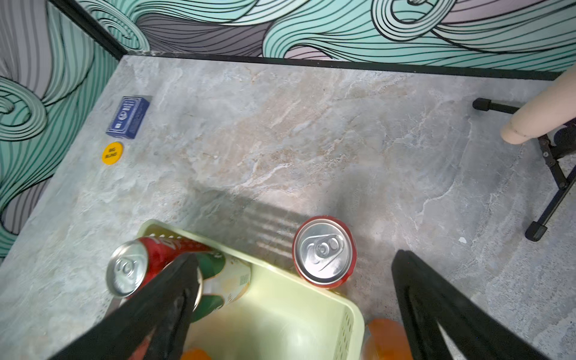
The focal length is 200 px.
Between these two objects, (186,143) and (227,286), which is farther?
(186,143)

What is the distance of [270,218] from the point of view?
33.3cm

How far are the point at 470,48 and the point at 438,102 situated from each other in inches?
3.12

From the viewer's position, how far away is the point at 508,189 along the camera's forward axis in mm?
283

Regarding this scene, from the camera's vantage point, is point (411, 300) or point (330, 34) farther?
point (330, 34)

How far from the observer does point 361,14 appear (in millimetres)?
319

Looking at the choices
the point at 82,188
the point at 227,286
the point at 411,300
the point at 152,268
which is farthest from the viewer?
the point at 82,188

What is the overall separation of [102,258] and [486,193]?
62.6 cm

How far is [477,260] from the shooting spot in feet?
0.852

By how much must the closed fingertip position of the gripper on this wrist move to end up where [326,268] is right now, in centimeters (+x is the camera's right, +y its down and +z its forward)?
(2.6, 2.5, 8.6)

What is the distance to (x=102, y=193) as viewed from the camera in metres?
0.415

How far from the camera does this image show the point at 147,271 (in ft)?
0.602

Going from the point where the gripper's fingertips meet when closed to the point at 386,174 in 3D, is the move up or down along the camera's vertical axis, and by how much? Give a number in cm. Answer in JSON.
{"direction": "up", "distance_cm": 5.6}

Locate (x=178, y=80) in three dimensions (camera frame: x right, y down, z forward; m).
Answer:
(-0.282, -0.226, 0.505)

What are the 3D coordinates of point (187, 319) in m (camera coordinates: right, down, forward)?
(-0.046, 0.058, 0.089)

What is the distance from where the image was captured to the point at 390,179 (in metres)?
0.320

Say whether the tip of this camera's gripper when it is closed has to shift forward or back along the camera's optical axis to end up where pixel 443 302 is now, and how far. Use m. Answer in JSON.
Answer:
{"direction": "back", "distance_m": 0.035}

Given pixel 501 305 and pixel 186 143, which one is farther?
pixel 186 143

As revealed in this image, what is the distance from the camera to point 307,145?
372mm

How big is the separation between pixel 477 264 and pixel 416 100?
25.8 centimetres

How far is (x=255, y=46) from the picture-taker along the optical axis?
0.404 meters

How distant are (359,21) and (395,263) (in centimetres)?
36.8

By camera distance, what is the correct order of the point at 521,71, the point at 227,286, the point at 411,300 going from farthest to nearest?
the point at 521,71
the point at 227,286
the point at 411,300

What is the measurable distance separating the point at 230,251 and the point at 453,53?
43.6 centimetres

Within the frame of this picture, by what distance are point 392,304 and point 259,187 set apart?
0.818ft

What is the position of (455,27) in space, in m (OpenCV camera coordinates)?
(0.244, -0.209, 0.301)

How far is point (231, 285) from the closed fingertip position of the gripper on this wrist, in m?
0.182
